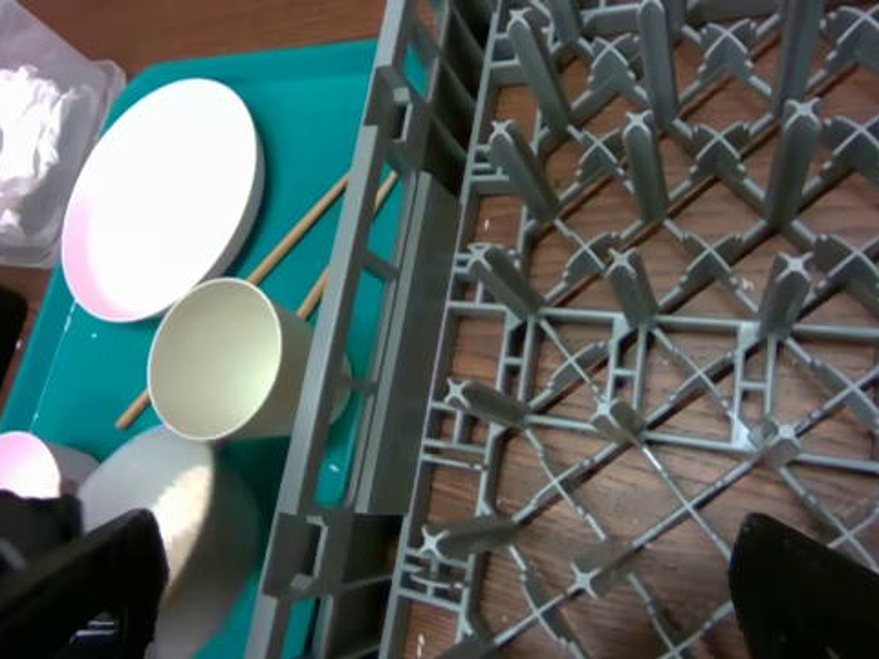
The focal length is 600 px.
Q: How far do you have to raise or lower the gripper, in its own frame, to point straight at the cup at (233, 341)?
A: Down: 6 cm
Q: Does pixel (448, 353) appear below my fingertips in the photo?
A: No
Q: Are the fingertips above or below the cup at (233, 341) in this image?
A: Below
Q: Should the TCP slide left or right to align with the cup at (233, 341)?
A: Left
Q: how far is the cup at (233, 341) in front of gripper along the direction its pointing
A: 19 cm
